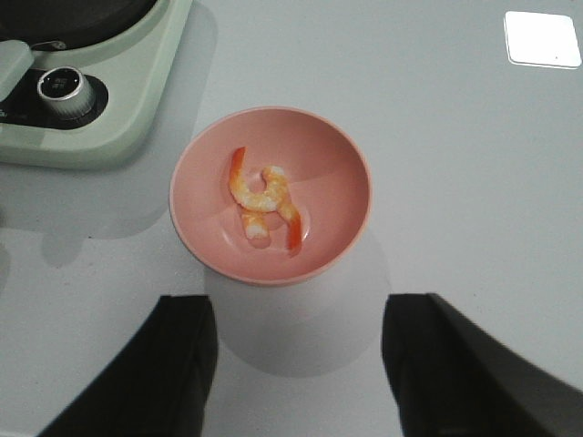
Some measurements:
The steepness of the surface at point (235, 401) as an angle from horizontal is 0°.
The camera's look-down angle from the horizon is 64°.
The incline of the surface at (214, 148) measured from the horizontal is 68°.
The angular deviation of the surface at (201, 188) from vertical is 27°.
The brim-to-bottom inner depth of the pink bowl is 0.052m.
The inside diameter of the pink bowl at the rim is 0.126m.
